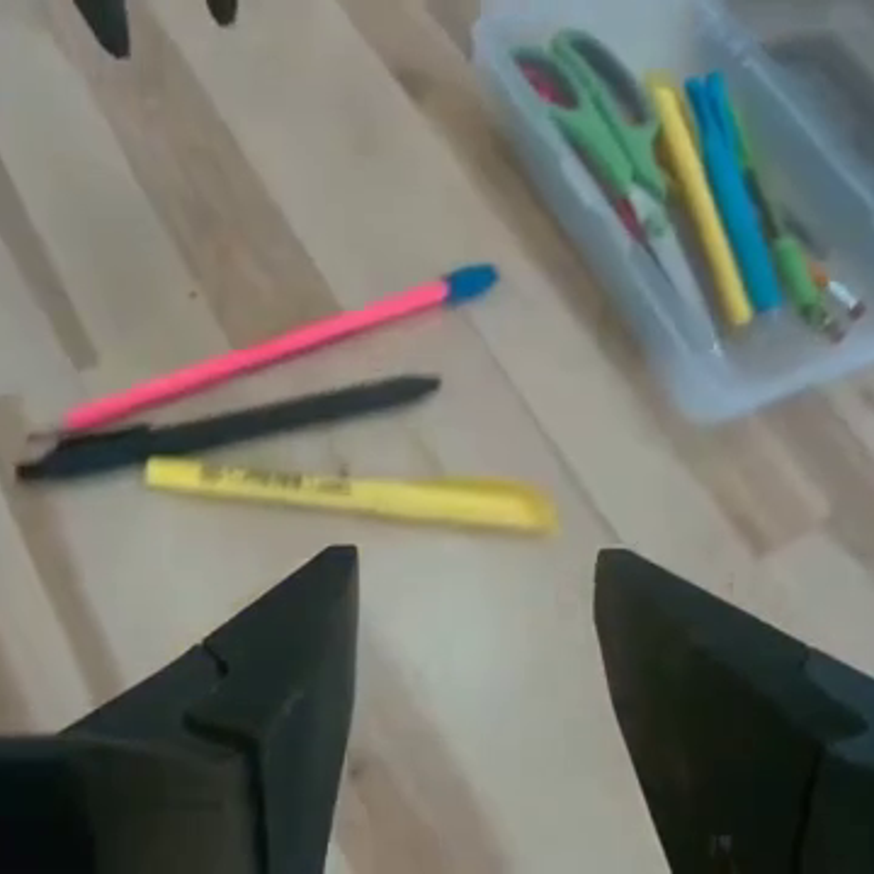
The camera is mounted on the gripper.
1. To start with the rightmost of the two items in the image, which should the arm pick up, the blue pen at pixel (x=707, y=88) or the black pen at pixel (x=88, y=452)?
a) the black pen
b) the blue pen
b
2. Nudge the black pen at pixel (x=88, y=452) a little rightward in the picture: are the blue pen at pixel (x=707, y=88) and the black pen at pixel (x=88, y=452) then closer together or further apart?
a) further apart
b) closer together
b
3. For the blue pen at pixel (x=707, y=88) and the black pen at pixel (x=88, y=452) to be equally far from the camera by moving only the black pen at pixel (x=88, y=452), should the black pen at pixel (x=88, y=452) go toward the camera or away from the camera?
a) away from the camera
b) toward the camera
a
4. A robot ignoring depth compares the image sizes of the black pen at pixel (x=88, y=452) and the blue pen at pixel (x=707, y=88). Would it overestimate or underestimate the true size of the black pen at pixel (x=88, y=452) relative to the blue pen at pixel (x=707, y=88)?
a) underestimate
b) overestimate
b
